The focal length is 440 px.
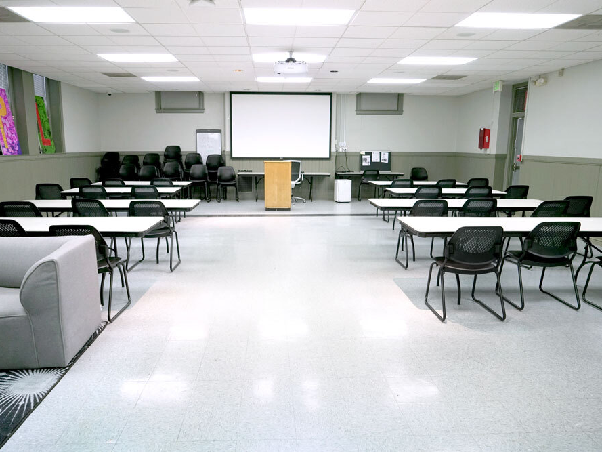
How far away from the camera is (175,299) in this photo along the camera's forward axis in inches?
170

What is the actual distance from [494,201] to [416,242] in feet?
4.59

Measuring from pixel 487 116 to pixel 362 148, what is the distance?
327cm

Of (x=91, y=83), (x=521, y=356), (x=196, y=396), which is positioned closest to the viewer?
(x=196, y=396)

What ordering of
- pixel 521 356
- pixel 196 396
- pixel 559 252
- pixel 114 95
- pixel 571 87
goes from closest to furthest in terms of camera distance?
pixel 196 396 → pixel 521 356 → pixel 559 252 → pixel 571 87 → pixel 114 95

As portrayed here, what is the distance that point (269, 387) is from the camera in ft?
9.17

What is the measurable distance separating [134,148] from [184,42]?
263 inches

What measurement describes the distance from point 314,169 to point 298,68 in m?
5.49

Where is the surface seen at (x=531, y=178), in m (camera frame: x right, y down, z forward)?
(4.76, -0.98, 9.33)

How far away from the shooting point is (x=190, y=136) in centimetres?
1217

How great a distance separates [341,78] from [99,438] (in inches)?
335

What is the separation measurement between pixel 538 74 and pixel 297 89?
17.7ft

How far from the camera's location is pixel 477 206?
5980 millimetres

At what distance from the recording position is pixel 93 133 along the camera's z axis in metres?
11.6

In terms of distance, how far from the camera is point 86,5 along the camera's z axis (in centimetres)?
464

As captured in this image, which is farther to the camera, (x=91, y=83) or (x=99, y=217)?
(x=91, y=83)

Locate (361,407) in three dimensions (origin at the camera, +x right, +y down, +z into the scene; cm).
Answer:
(36, 106, 260)

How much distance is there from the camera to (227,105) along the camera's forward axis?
12.0 m

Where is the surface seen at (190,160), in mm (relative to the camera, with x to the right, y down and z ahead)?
(-2960, -1742, 11763)

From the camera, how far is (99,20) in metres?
5.17

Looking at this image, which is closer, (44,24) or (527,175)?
(44,24)

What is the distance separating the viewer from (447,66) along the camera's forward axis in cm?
802
